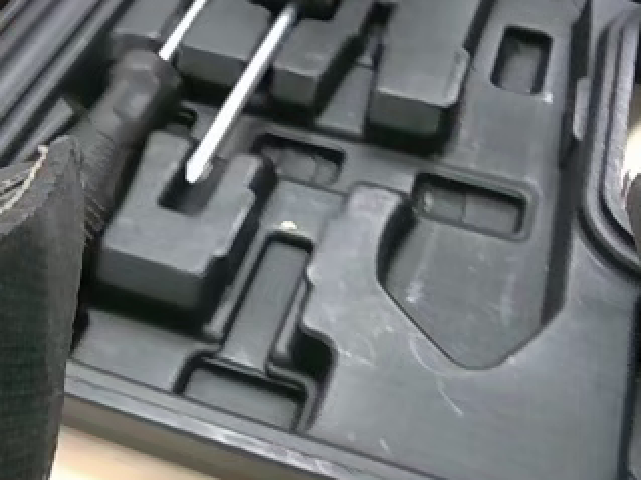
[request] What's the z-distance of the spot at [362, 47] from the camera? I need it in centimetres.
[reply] 22.7 centimetres
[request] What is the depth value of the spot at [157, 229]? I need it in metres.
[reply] 0.178 metres
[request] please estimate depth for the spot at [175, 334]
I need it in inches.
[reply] 6.9 inches
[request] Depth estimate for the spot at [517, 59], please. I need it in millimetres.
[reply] 246 millimetres
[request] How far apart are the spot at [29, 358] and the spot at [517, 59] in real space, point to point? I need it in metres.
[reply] 0.203 metres
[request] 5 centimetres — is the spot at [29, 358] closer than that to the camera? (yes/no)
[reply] No
